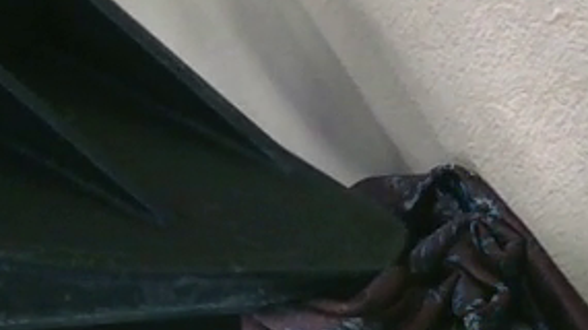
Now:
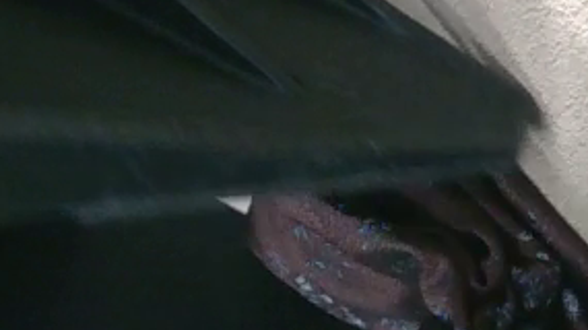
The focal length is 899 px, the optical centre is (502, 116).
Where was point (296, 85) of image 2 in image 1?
moved
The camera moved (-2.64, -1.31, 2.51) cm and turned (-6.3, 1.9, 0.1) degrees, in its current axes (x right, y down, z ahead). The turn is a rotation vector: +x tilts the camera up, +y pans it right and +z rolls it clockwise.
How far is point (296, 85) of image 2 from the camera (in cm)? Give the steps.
Match in image 1: it moved, so can't triangulate
Estimated depth ≈ 11.8 cm
